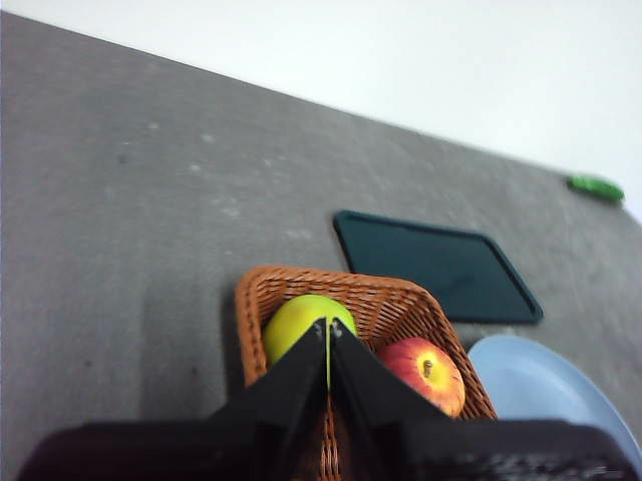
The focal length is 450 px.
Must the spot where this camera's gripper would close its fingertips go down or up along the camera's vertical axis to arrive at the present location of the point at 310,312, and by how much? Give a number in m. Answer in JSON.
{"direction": "down", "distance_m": 0.025}

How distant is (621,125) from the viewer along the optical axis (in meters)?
1.001

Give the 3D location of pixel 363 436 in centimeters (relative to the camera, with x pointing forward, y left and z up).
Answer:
(8.0, -0.6, -3.4)

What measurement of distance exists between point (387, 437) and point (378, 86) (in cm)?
81.7

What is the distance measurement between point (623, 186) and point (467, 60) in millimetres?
600

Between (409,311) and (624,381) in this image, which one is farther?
(624,381)

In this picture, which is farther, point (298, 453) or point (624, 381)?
point (624, 381)

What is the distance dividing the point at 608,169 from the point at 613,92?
235 millimetres

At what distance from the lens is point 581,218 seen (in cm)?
92.0

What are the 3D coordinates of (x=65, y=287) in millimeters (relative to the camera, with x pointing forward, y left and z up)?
(358, 205, -36)

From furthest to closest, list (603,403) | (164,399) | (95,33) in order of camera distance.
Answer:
(95,33), (603,403), (164,399)

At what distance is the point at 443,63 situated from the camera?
813 mm

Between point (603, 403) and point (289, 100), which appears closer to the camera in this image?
point (603, 403)

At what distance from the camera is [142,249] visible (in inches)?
16.38

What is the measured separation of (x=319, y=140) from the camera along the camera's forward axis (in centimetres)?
70.9

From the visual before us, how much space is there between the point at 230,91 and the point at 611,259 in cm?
72.5

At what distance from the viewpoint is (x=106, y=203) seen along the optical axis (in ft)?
1.433

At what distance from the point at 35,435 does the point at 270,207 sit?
0.321 meters

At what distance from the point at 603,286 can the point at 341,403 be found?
776 millimetres

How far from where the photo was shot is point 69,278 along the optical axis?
0.365 meters

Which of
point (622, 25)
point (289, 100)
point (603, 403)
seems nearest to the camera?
point (603, 403)

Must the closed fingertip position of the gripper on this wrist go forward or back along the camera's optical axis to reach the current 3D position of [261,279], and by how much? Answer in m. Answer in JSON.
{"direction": "forward", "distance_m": 0.227}

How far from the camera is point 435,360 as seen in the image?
0.352 meters

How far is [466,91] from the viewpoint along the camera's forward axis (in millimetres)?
865

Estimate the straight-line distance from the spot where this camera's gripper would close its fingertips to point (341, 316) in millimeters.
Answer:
213

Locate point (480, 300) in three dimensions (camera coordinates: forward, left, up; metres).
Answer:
(0.569, -0.190, -0.074)

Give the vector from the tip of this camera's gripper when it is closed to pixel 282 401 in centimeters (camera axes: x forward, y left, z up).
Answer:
(-4.8, 0.8, -0.3)
